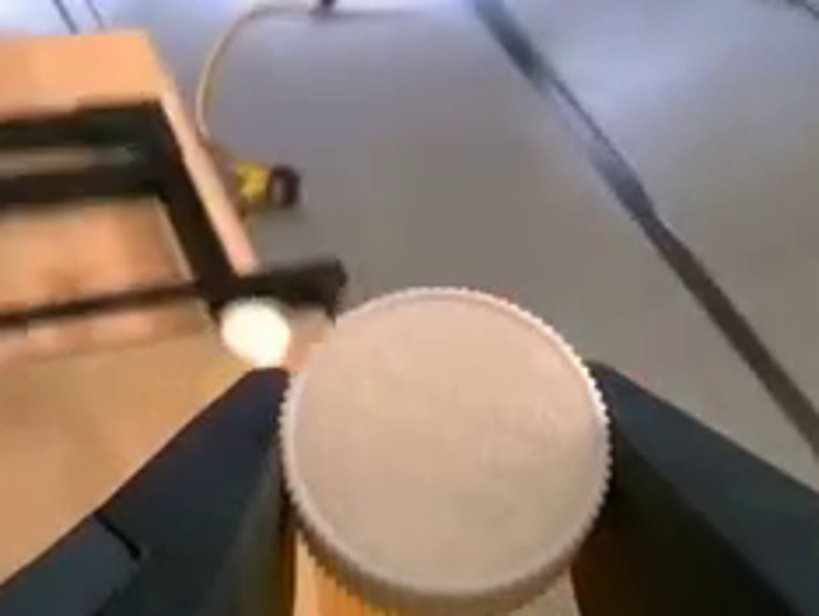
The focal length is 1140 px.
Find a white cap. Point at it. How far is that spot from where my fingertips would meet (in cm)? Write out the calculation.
Where the fingertips would meet: pixel (440, 410), depth: about 10.9 cm
White cap: pixel (439, 446), depth: about 8.7 cm
Ahead = object depth - fingertip depth = 8.7 - 10.9 = -2.2 cm
Right of the fingertips: about -0.2 cm
Down from the fingertips: about -0.1 cm
Total distance = sqrt(ahead^2 + right^2 + down^2) = sqrt((-2.2)^2 + (-0.2)^2 + (-0.1)^2) = 2.2 cm
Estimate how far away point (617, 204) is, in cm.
229.4
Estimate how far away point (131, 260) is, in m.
0.726
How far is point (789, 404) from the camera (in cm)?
199.0
